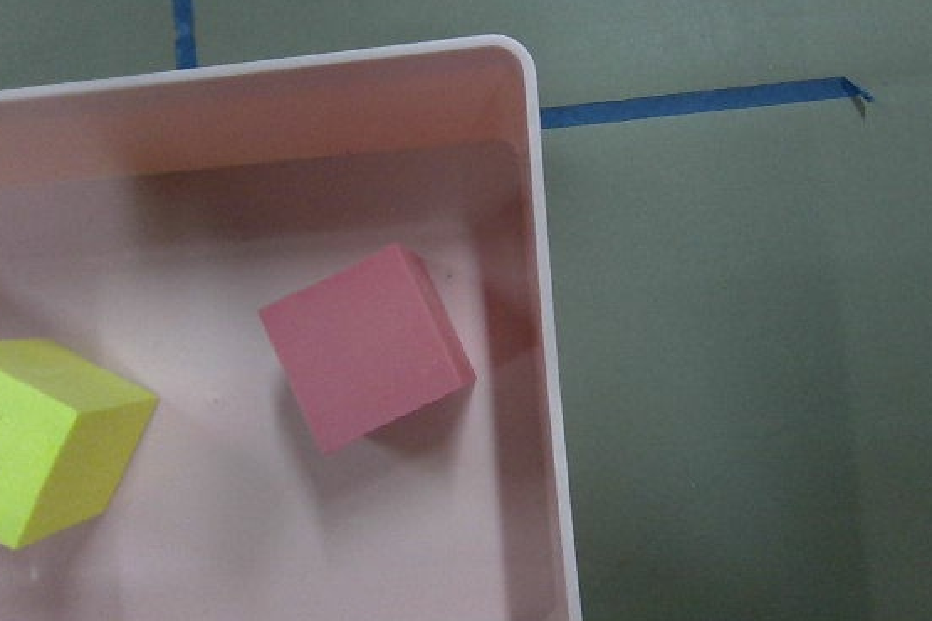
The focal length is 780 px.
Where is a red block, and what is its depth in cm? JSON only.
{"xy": [365, 339], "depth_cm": 30.2}
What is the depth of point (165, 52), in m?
0.375
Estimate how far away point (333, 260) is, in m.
0.364
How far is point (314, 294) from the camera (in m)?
0.305
